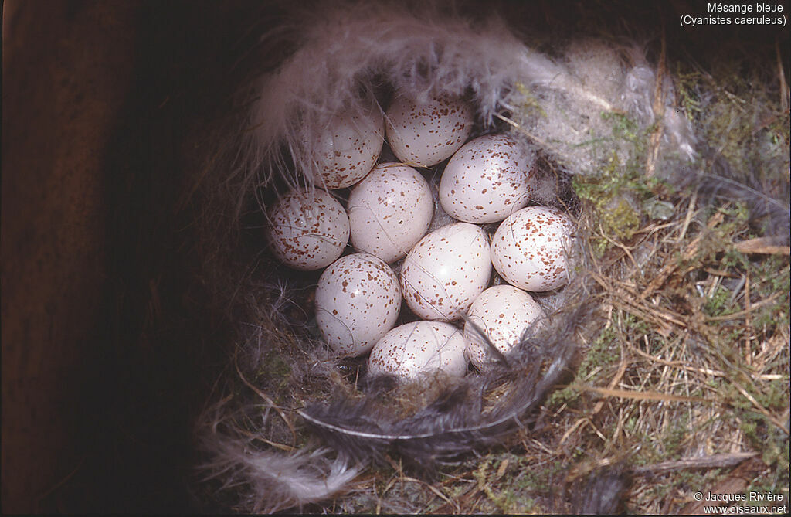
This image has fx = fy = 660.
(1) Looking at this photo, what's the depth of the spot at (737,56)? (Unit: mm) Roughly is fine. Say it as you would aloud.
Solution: seventy-eight millimetres
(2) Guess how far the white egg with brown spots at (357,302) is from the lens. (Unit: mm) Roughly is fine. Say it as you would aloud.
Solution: ninety-five millimetres
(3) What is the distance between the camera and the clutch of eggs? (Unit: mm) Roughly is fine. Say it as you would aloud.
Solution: ninety-seven millimetres
